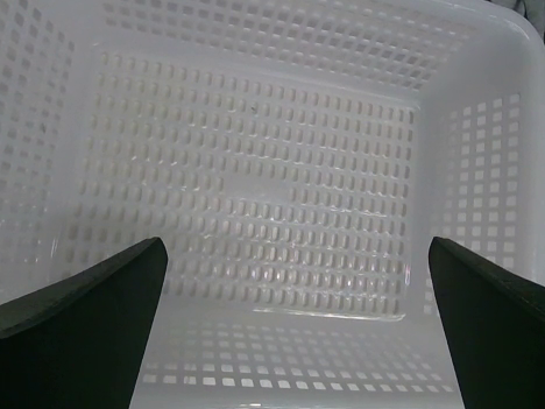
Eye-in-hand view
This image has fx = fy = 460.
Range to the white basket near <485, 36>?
The camera is 30.2cm from the white basket near <485, 36>.

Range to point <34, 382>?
The camera is 8.2cm from point <34, 382>.

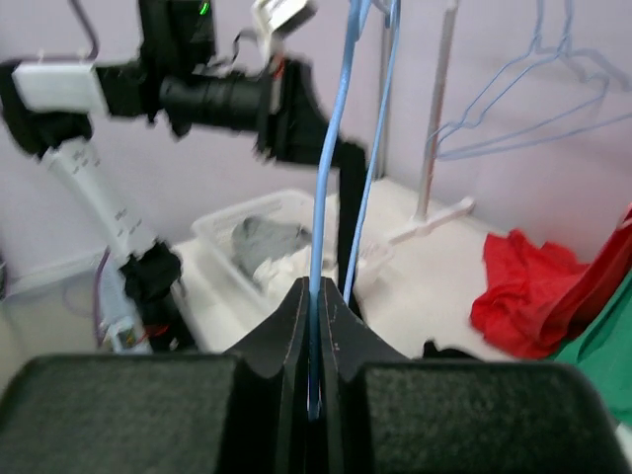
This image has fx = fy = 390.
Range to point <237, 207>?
The camera is 82.6cm from point <237, 207>.

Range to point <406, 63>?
The camera is 103.5cm from point <406, 63>.

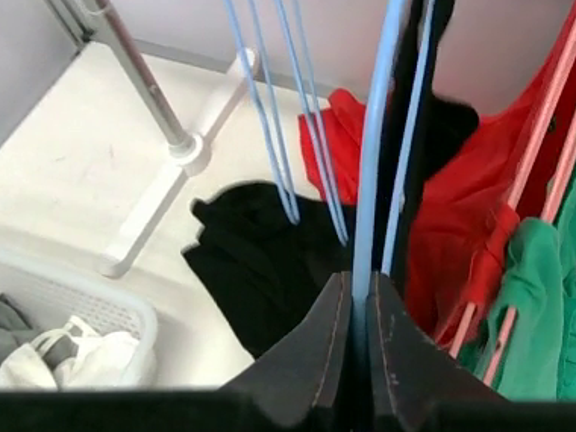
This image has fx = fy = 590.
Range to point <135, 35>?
The camera is 96.9cm from point <135, 35>.

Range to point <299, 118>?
The camera is 80.8cm from point <299, 118>.

